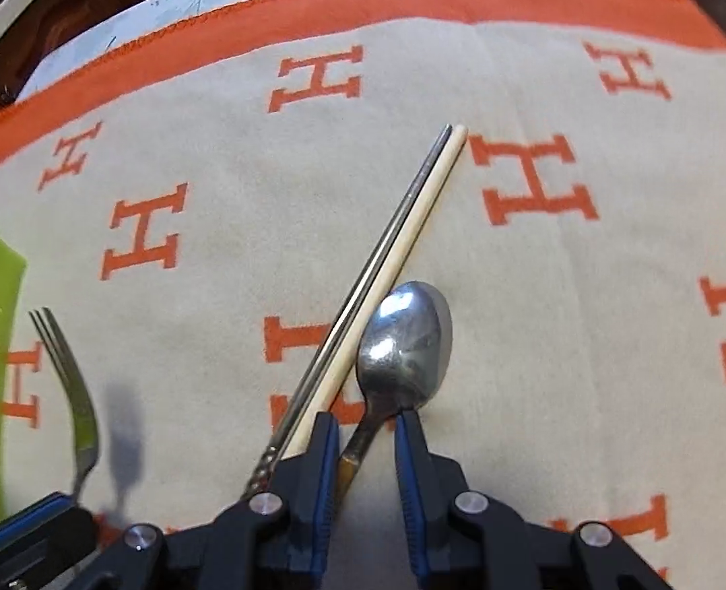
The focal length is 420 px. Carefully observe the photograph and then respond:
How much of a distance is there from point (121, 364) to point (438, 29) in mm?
235

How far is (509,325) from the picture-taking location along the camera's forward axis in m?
0.133

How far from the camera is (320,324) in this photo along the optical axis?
0.143m

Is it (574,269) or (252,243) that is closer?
(574,269)

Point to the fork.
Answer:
[70,386]

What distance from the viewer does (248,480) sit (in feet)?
0.414

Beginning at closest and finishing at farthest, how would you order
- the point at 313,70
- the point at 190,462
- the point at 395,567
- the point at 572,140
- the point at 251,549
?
the point at 251,549 < the point at 395,567 < the point at 190,462 < the point at 572,140 < the point at 313,70

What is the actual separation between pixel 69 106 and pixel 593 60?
36.6cm

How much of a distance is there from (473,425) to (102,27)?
0.502 meters

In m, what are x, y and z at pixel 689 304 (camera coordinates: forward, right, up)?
(0.124, 0.128, -0.002)

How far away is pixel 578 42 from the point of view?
0.601 feet

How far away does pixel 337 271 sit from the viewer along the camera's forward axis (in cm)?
15.0

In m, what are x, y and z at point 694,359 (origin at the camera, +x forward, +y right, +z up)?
(0.116, 0.124, -0.022)

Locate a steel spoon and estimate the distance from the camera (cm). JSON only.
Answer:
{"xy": [407, 337], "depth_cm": 12.6}

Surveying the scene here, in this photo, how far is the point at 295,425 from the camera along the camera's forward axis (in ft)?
0.423

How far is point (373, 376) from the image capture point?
0.406 feet

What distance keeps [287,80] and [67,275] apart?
0.506 ft

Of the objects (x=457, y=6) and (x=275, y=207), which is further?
(x=457, y=6)

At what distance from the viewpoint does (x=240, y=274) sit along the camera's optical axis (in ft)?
0.511
